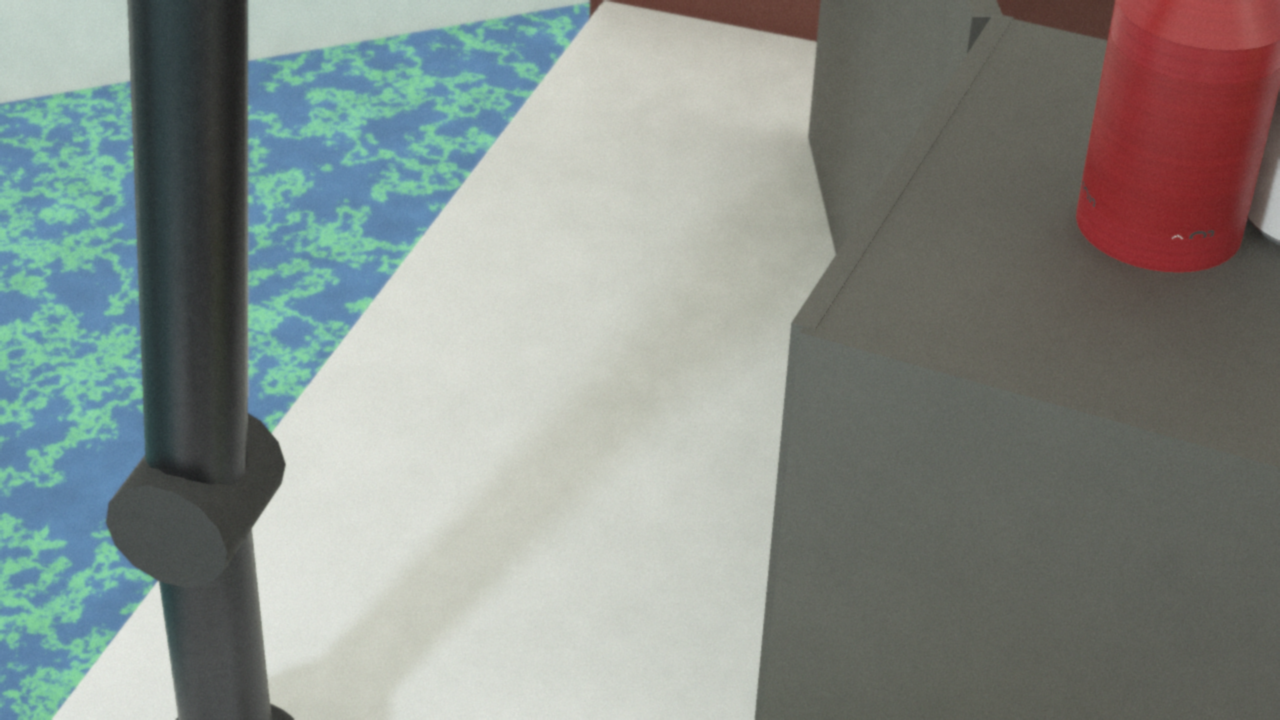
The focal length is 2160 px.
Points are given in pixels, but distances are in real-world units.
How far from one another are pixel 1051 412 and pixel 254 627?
35.9 cm

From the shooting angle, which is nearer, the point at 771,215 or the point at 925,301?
the point at 925,301

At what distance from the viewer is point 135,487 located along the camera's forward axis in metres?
0.839

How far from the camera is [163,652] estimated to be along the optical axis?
3.471ft

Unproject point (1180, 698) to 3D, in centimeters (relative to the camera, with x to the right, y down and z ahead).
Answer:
(19.7, 12.4, 78.9)

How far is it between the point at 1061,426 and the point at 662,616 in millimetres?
386

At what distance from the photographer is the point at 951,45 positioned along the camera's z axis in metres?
1.002

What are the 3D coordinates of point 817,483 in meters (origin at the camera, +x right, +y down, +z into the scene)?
(0.066, 0.046, 0.803)

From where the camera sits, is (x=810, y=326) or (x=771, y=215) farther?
(x=771, y=215)

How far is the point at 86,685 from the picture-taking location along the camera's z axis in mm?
1039

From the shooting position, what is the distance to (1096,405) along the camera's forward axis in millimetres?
739

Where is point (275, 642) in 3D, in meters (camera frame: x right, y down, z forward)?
(-0.180, 0.139, 1.066)

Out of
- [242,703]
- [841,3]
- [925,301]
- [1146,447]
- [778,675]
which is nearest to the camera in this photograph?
[1146,447]

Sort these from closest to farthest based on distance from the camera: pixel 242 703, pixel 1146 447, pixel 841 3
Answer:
pixel 1146 447, pixel 242 703, pixel 841 3

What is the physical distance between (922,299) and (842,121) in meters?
0.540

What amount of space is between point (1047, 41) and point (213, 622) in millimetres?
434

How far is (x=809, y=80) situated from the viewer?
1.519 metres

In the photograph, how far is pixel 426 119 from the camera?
2975 millimetres

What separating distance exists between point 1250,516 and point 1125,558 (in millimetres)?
50

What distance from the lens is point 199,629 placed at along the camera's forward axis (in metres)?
0.892

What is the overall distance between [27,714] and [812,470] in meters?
1.470

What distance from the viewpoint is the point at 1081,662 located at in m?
0.799

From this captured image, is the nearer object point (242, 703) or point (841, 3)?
point (242, 703)
